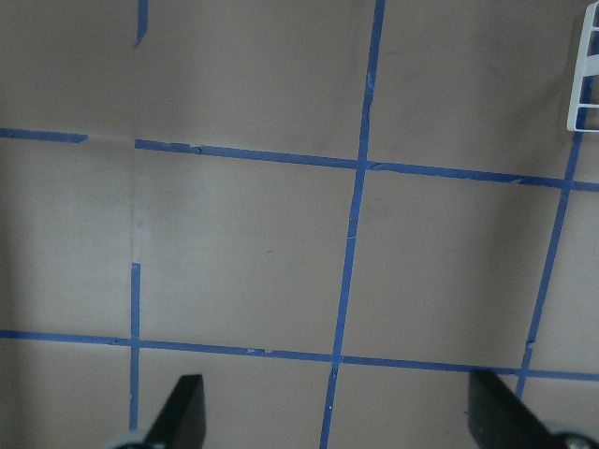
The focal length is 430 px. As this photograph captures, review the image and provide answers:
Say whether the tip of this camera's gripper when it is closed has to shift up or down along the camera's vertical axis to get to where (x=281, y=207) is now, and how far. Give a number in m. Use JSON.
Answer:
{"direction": "up", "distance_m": 0.077}

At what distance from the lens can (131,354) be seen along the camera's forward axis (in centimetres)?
52.7

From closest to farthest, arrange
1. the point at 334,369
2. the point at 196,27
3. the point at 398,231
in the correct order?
1. the point at 196,27
2. the point at 398,231
3. the point at 334,369

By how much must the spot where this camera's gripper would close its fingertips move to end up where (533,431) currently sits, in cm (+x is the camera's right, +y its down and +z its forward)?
(4.8, -0.6, -4.9)

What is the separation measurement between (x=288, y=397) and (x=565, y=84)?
0.486 metres

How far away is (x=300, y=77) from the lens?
463mm

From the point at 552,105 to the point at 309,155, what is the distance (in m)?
0.273

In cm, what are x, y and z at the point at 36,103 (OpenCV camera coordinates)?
(-28.7, -12.7, 46.1)

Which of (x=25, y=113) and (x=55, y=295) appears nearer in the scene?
(x=25, y=113)

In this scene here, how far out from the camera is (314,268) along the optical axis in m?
0.510

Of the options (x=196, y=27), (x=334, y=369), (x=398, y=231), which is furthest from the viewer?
(x=334, y=369)

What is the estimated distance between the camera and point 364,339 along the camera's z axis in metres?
0.530

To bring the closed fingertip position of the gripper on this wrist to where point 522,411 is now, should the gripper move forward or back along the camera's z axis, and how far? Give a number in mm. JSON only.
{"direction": "back", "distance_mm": 42}

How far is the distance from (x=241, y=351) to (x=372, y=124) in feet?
1.020

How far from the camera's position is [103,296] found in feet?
1.672

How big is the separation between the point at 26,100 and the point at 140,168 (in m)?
0.137

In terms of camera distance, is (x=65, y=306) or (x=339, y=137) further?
(x=65, y=306)

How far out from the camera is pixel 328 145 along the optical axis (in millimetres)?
479

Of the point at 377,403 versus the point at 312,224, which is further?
the point at 377,403

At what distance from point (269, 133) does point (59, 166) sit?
23.4 centimetres

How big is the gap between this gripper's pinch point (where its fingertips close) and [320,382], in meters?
0.407

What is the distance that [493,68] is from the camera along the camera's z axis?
46.5cm

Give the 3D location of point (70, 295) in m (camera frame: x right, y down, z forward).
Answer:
(-0.276, 0.086, 0.509)

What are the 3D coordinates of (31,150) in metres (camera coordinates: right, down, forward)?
(-0.299, -0.079, 0.472)

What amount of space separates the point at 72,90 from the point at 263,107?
203mm

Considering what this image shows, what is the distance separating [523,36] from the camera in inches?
18.07

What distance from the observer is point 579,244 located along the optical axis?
510mm
